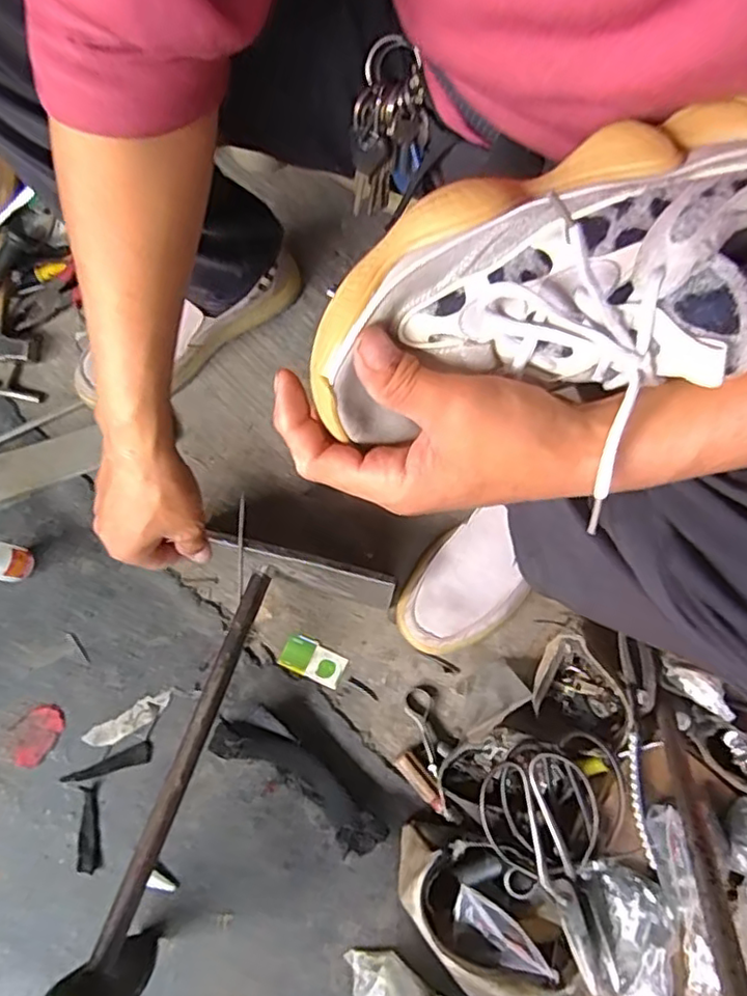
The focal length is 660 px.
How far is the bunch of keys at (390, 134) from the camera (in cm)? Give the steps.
Edges: (387, 34), (386, 209)
Actual size ≈ 11.2 cm
Apparent size = √((387 - 386)² + (209 - 34)²) = 175 px
Distance from the camera = focal length × actual size / apparent size = 660 × 11.2 / 175 = 42.2 cm
